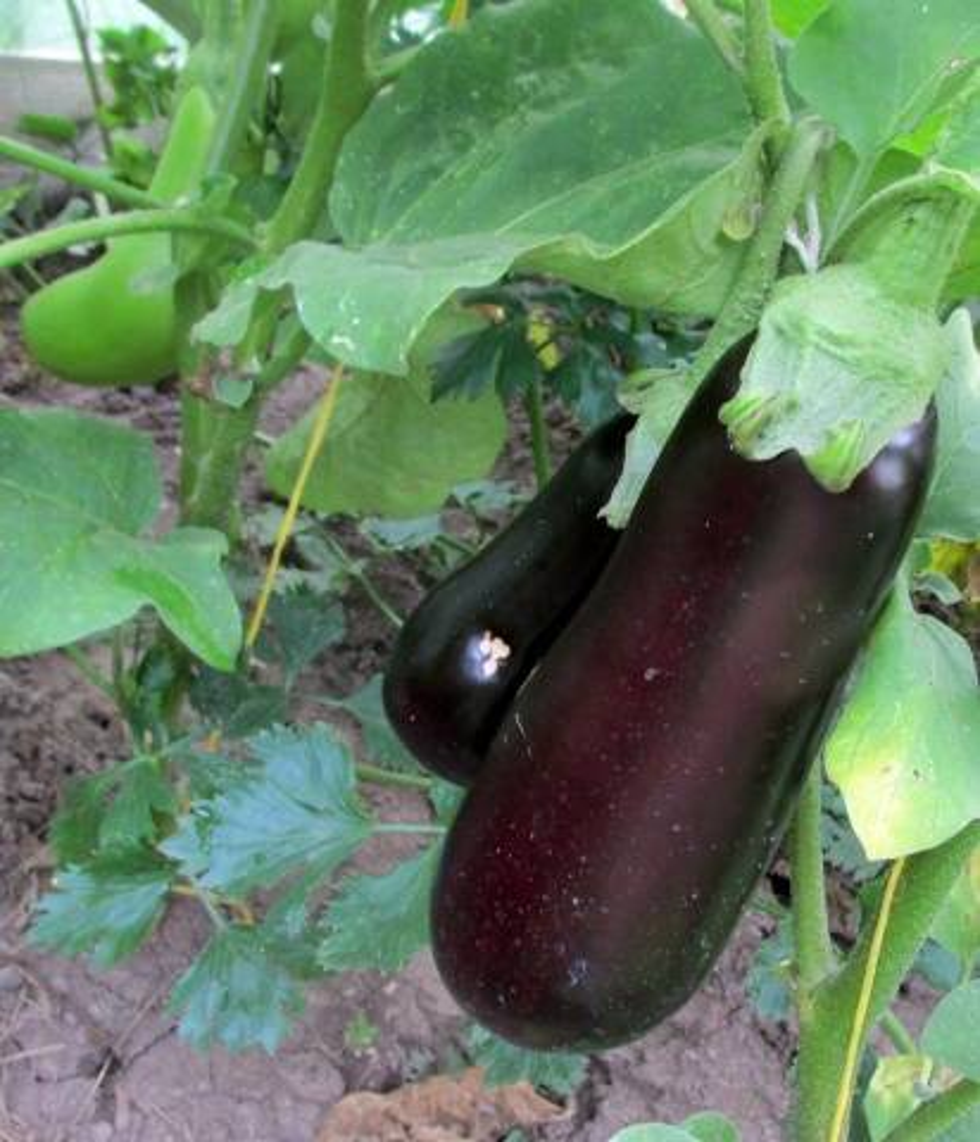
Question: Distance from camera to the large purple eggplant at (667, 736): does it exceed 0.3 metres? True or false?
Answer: true

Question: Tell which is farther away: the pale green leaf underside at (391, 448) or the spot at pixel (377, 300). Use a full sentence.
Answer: Of the pale green leaf underside at (391, 448) and the spot at pixel (377, 300), the one sitting further away is the pale green leaf underside at (391, 448).

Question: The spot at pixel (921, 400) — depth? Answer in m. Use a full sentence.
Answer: Measured from the camera, the spot at pixel (921, 400) is 0.564 metres away.

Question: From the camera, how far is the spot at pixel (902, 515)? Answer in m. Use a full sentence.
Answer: The distance between the lens and the spot at pixel (902, 515) is 0.570 metres.

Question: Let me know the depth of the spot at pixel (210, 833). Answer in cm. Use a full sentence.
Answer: Along the camera's viewing axis, the spot at pixel (210, 833) is 75.7 centimetres out.

